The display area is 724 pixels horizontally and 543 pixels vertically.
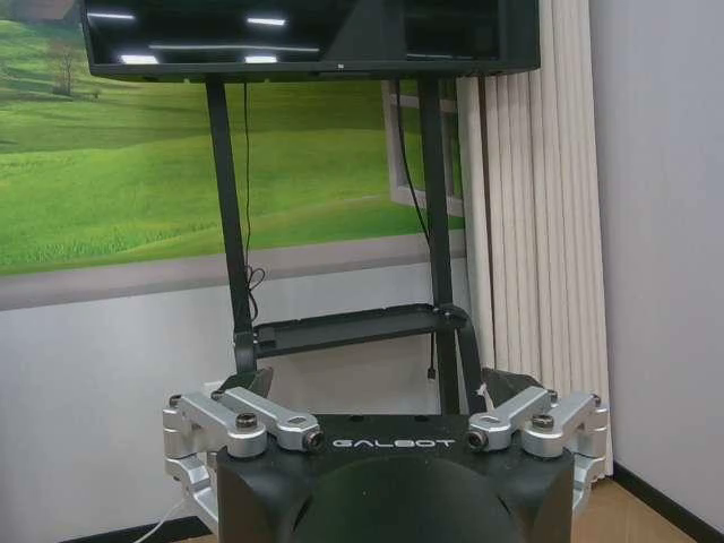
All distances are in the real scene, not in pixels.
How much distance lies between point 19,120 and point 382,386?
45.33 inches

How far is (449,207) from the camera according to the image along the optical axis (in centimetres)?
127.2

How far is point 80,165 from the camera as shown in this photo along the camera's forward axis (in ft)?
3.56

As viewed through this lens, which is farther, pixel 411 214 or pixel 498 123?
pixel 411 214

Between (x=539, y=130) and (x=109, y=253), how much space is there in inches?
45.41

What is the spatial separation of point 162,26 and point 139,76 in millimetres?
104

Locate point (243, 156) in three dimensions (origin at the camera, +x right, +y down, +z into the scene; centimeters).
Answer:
(-29.4, -30.8, 115.4)

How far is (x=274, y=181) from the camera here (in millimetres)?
1178

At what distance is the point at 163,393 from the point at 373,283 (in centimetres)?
63.7

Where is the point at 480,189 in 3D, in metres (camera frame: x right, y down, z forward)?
(0.321, -0.221, 1.147)

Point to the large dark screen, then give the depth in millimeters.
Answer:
(304,34), 908 millimeters

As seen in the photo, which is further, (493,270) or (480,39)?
(493,270)

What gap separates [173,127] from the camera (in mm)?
1115

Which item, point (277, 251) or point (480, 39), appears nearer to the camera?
point (480, 39)

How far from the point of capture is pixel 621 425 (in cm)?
127.2

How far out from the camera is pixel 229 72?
0.89 metres

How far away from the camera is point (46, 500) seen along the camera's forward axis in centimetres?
115.4

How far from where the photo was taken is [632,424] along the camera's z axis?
1.24 m
